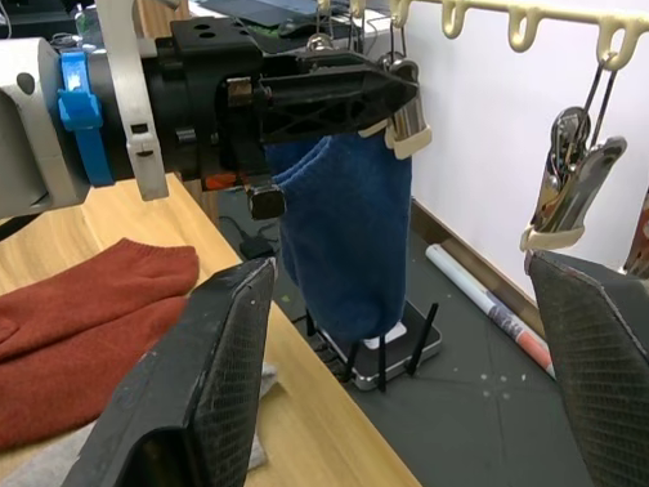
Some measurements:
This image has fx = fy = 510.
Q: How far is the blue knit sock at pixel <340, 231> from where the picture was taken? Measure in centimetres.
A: 30.9
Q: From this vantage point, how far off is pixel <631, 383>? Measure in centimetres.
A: 6.7
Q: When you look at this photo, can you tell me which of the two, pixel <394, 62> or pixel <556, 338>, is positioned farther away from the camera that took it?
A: pixel <394, 62>
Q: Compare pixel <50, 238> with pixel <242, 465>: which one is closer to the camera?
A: pixel <242, 465>
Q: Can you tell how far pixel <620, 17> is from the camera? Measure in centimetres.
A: 13.9
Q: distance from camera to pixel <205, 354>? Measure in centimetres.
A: 7.1
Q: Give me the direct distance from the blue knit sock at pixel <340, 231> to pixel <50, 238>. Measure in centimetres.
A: 33.4
